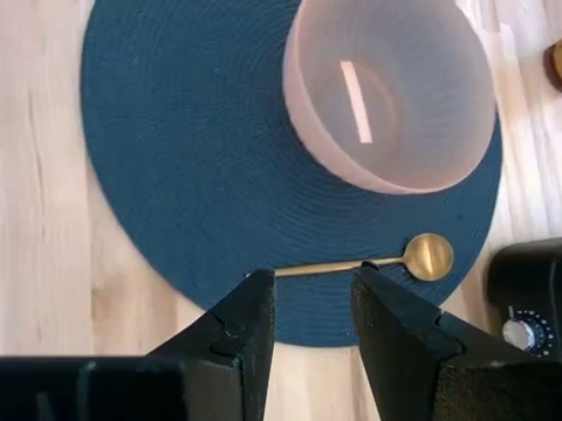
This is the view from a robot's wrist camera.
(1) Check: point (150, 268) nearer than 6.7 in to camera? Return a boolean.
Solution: false
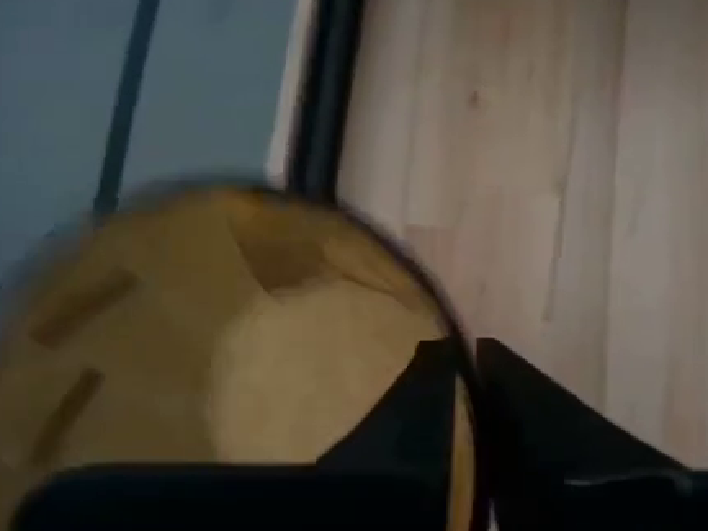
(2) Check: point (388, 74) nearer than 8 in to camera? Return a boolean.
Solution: false
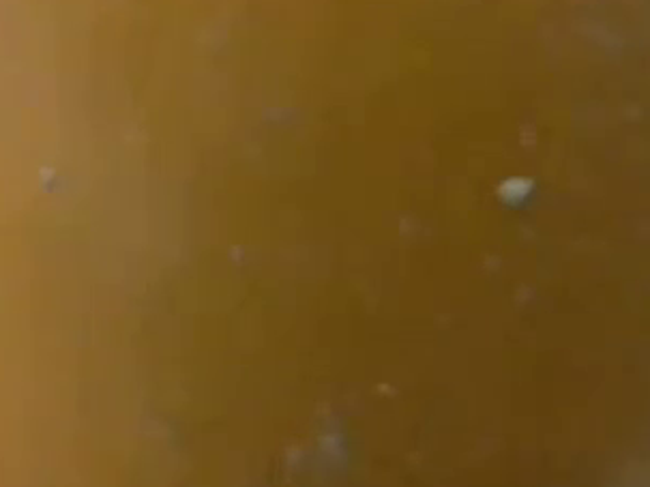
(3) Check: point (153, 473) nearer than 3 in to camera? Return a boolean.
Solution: true
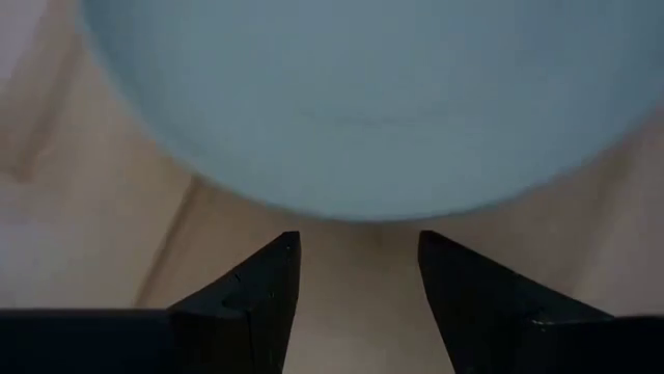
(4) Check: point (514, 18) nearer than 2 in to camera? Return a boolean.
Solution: false
